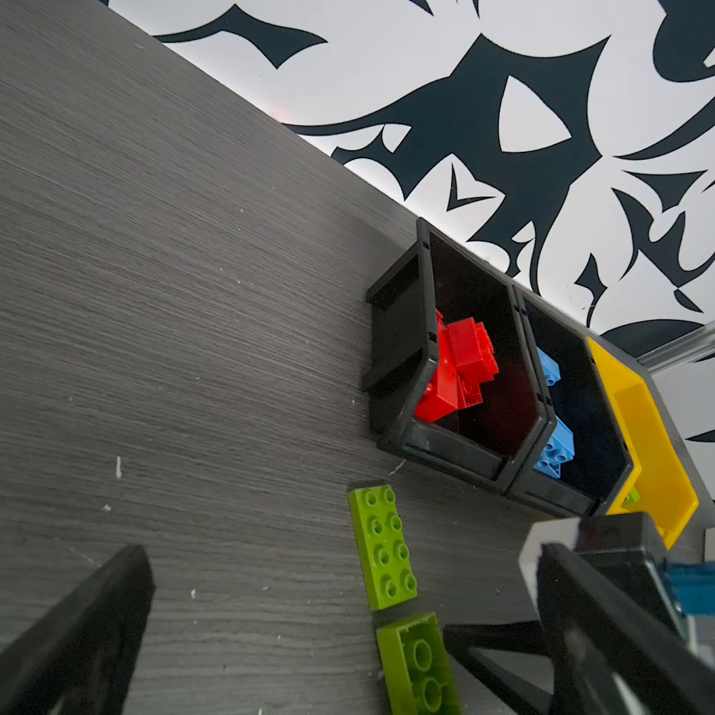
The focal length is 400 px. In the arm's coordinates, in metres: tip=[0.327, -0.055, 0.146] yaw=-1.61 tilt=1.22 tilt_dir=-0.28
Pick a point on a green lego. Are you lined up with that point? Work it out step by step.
Green lego: pixel (390, 582)
Going straight down, the gripper lands at: (174, 629)
Gap right in the picture ≈ 0.117 m
Gap up in the picture ≈ 0.026 m
Picture right, in the arm's axes = (cos(yaw), sin(yaw)) = (cos(-1.61), sin(-1.61)) = (-0.039, -0.999)
Picture up, in the arm's axes = (-sin(yaw), cos(yaw)) = (0.999, -0.039)
Move = gap right * picture right + gap up * picture up = 0.117 * (-0.039, -0.999) + 0.026 * (0.999, -0.039) = (0.021, -0.118) m
New position = tip + move = (0.327, -0.055) + (0.021, -0.118) = (0.348, -0.173) m
Length of the move = sqrt(0.021^2 + (-0.118)^2) = 0.120 m
Lined up (within 0.02 m)? 0.120 >= 0.02, so no
